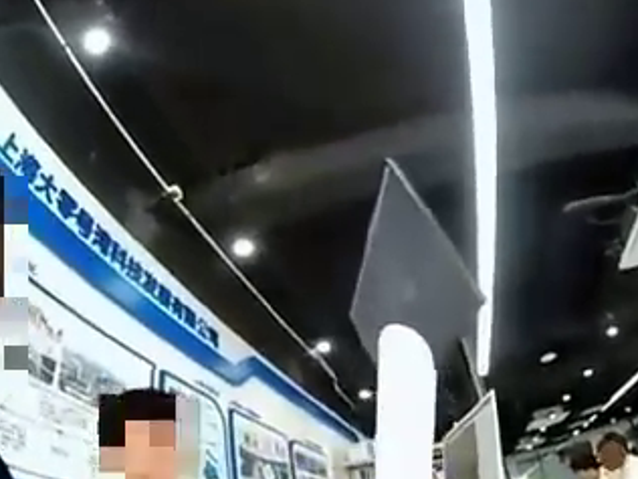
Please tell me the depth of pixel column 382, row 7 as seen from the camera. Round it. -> approximately 6 feet
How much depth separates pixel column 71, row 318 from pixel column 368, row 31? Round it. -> approximately 1 foot
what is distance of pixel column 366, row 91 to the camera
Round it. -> approximately 7 feet
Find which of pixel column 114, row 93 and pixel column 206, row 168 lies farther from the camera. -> pixel column 206, row 168
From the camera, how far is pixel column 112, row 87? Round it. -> approximately 6 feet
